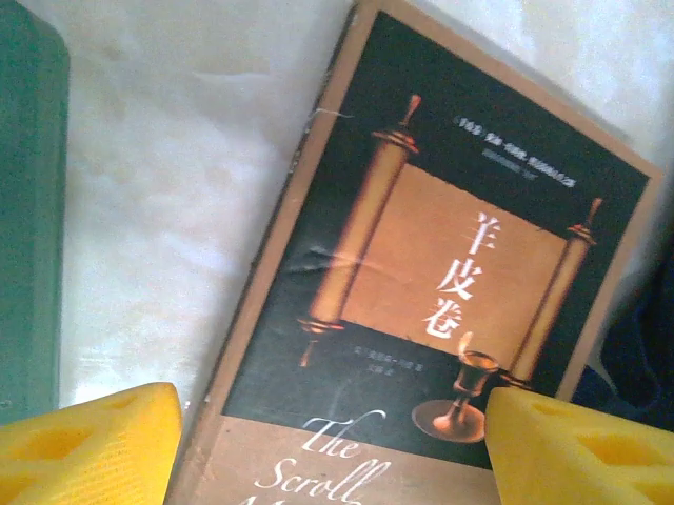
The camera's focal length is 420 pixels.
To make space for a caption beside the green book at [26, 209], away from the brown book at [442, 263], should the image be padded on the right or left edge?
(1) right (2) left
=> (2) left
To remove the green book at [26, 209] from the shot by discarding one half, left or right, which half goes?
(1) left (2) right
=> (1) left
